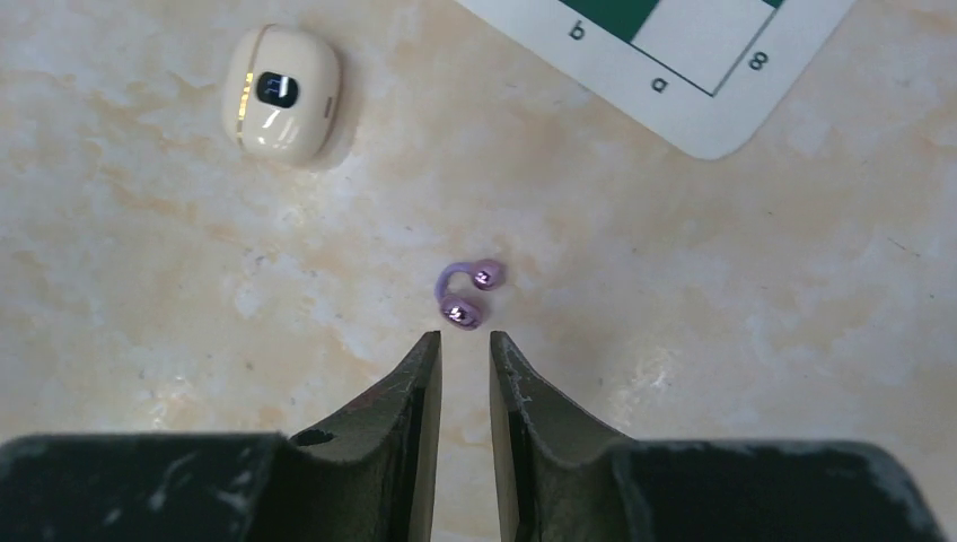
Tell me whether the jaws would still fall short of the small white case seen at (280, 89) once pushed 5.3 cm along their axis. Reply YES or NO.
YES
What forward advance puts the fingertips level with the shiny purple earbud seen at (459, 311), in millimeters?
About 40 mm
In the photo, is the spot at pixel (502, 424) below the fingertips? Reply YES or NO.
YES
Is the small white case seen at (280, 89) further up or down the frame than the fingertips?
Up
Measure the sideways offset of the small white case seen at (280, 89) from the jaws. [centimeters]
Left 7.4 cm
